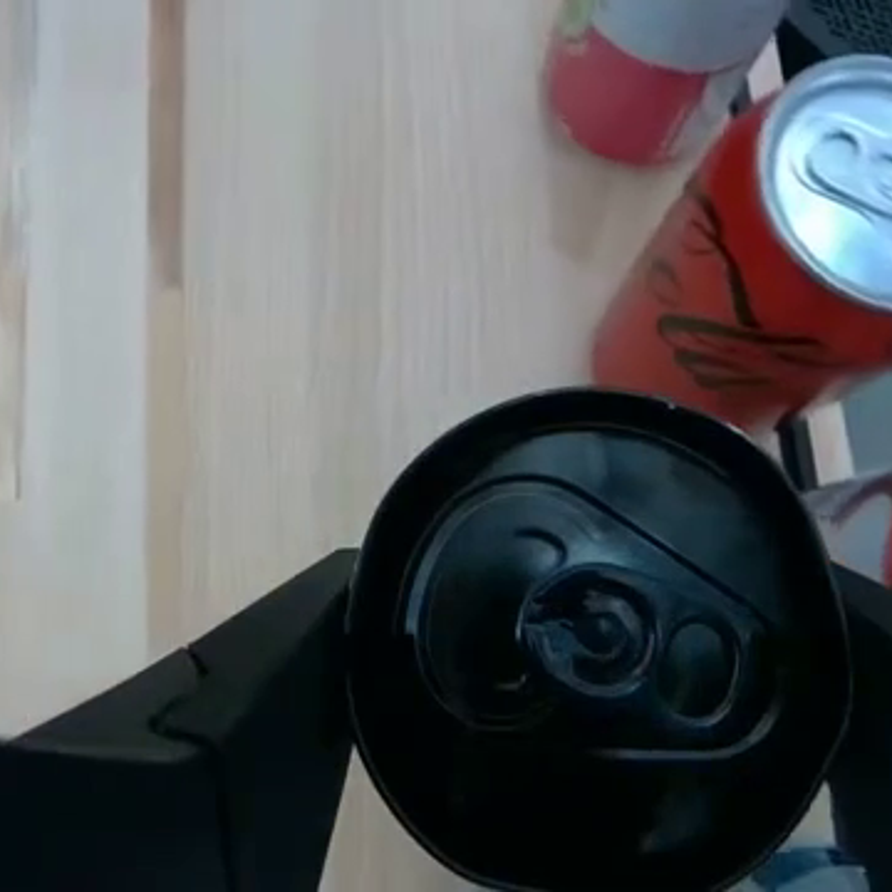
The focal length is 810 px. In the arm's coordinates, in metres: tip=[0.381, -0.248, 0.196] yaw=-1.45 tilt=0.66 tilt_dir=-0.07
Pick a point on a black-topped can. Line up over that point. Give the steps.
Black-topped can: pixel (600, 665)
Spot straight below the gripper: (579, 587)
Error right in the image ≈ -0.002 m
Error up in the image ≈ -0.012 m
Image right, in the arm's axes = (cos(yaw), sin(yaw)) = (cos(-1.45), sin(-1.45)) = (0.121, -0.993)
Image up, in the arm's axes = (-sin(yaw), cos(yaw)) = (0.993, 0.121)
Move = error right · image right + error up · image up = -0.002 · (0.121, -0.993) + (-0.012) · (0.993, 0.121) = (-0.012, 0.001) m
New position = tip + move = (0.381, -0.248) + (-0.012, 0.001) = (0.369, -0.247) m
Distance to move = √((-0.012)² + 0.001²) = 0.012 m
Lined up already (within 0.02 m)? 0.012 < 0.02, so yes
